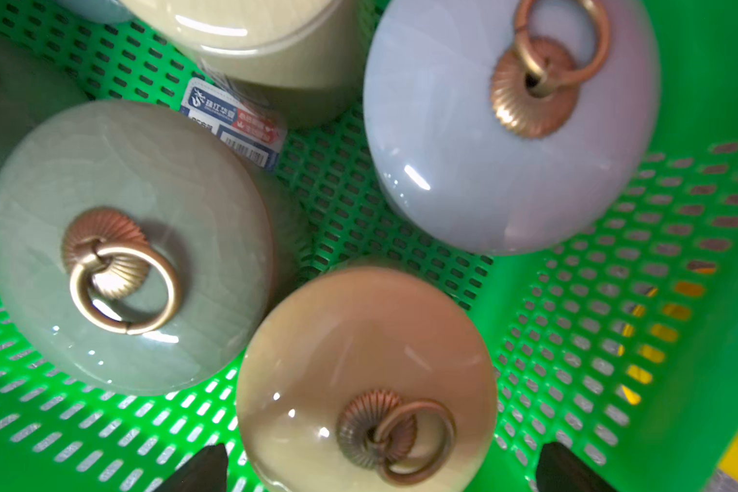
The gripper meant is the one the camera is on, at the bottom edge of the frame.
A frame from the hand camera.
(1) Do you know how far the fingertips are from the green basket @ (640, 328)? In millimeters, please.
Solution: 97
